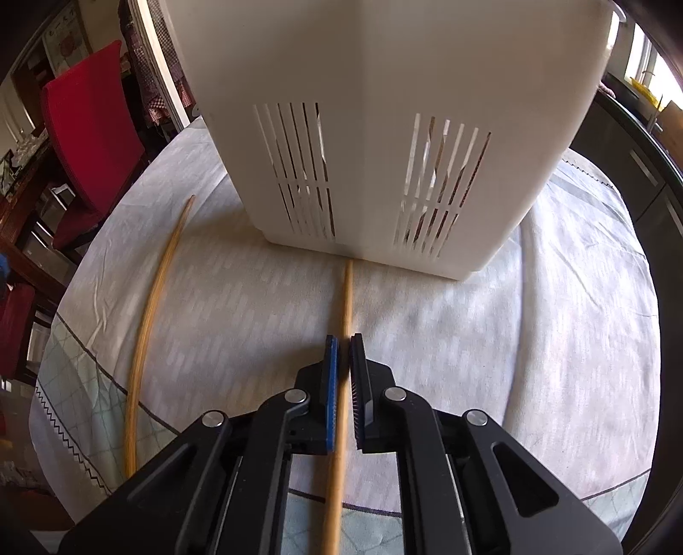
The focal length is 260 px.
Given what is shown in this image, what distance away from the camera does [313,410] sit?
0.079m

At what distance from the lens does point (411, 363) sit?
4.86 inches

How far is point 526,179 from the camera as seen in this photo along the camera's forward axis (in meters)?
0.066

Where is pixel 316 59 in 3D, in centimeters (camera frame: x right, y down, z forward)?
(-0.6, -6.1, 5.3)

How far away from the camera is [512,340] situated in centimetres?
12.3

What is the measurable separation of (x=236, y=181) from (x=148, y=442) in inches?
6.23

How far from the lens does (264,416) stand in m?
0.070

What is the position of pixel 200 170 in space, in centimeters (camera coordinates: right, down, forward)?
(-13.1, -10.4, 20.7)

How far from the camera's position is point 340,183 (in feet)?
0.319

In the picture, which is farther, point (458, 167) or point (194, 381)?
point (194, 381)

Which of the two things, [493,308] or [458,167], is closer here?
[458,167]

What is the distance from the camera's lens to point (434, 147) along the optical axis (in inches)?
2.77

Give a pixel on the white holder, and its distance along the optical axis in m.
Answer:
(384, 64), 0.050 m

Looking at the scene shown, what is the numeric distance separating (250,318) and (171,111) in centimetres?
79.8

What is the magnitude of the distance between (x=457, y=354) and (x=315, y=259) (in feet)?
0.314

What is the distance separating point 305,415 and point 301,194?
3.44 inches

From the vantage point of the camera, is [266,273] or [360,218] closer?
[360,218]

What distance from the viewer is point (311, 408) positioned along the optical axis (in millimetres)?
79
